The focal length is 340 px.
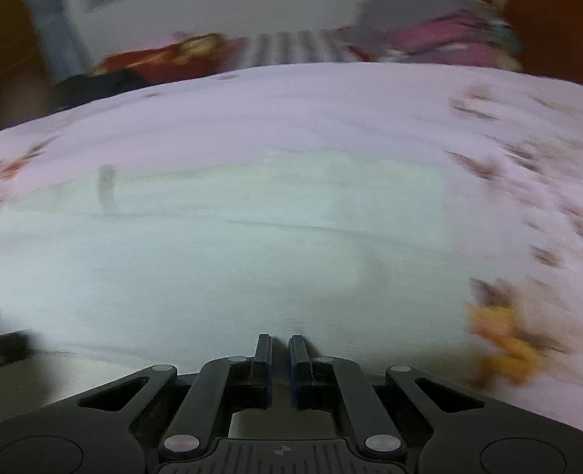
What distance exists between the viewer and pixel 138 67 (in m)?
1.01

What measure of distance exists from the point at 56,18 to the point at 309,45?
1.33 metres

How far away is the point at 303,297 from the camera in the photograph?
17.7cm

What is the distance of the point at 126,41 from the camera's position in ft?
4.77

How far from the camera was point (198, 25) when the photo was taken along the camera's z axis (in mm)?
1463

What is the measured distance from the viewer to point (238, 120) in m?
0.31

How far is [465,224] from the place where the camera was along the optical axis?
0.21 meters

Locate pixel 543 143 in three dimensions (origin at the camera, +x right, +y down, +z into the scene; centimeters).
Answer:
(26.1, -10.3, 27.3)

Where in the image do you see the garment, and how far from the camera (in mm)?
[214, 257], 200 mm

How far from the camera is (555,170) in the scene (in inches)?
9.62

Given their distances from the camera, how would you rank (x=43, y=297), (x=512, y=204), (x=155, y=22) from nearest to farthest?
(x=43, y=297) < (x=512, y=204) < (x=155, y=22)

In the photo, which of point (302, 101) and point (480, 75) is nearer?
point (302, 101)

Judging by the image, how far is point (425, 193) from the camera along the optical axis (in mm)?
228

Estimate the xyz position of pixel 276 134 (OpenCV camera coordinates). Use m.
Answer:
(-0.013, -0.090, 0.291)

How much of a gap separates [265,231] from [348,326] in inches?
3.14

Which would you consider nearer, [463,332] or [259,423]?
[259,423]

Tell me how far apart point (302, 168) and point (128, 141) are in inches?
7.61

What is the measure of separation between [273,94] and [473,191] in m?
0.23
